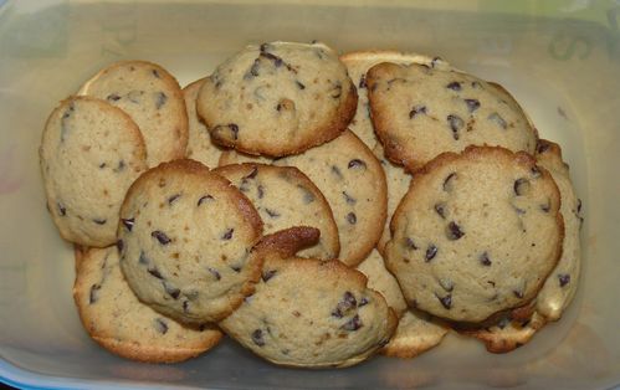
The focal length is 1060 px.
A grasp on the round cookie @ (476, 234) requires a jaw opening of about 70 mm.
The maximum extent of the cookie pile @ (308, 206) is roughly 201 mm.
